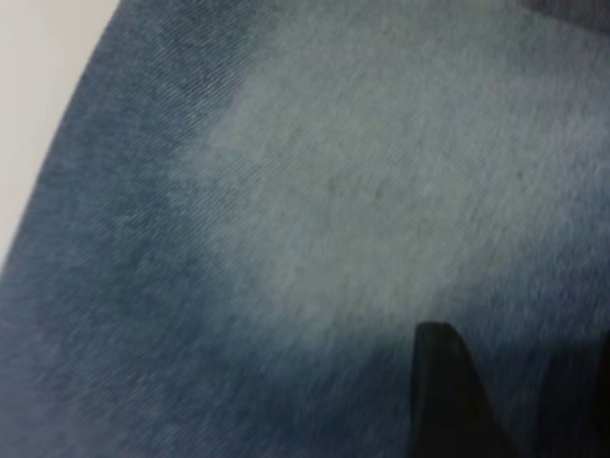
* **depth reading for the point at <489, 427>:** 0.09m
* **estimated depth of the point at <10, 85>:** 0.21m
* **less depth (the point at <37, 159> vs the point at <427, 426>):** the point at <427, 426>
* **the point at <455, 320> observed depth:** 0.13m
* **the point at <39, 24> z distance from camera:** 0.21m
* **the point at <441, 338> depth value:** 0.11m
